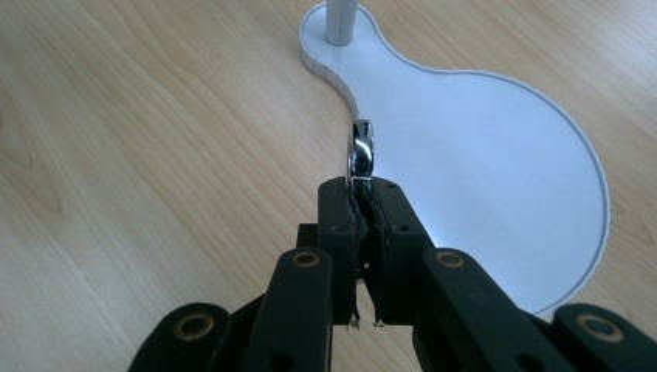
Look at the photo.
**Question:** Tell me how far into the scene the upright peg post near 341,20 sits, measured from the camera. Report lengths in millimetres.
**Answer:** Approximately 221 mm

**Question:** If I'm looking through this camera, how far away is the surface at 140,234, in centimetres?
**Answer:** Approximately 22.0 cm

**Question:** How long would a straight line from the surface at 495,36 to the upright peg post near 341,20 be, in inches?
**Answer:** Approximately 5.0 in

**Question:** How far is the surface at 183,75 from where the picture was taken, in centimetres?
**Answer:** Approximately 24.8 cm

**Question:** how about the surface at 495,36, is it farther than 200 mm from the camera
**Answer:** Yes

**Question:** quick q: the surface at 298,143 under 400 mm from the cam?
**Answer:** Yes

